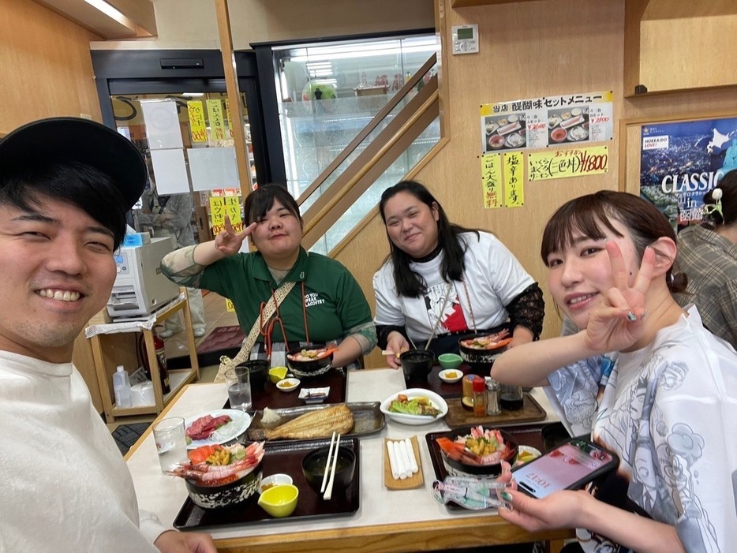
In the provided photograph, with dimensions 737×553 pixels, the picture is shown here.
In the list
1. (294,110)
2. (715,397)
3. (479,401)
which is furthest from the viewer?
(294,110)

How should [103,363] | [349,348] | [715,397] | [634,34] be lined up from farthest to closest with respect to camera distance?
[103,363]
[634,34]
[349,348]
[715,397]

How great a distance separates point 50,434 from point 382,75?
14.7 ft

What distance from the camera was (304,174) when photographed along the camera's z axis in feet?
15.0

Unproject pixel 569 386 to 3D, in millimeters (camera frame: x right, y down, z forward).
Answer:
(546, 298, 1229)

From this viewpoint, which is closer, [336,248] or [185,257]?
[185,257]

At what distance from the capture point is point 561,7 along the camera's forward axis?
2.79 metres

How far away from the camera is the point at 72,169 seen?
0.95 meters

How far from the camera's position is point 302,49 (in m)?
4.29

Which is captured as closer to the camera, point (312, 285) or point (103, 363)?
point (312, 285)

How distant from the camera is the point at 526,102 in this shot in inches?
114

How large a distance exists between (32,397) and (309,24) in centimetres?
431

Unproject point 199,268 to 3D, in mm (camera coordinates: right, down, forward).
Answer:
(-807, -38, 2154)

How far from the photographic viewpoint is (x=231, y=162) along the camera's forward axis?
402 cm

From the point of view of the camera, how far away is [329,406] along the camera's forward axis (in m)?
1.47

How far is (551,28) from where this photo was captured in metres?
2.83

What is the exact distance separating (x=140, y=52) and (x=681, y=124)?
164 inches

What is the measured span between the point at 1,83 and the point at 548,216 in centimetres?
376

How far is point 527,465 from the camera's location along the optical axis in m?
0.97

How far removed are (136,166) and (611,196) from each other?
3.67 ft

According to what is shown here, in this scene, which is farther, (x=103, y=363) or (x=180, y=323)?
(x=180, y=323)

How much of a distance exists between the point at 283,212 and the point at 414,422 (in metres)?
1.15

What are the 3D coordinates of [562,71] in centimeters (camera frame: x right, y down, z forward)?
(123, -130, 287)
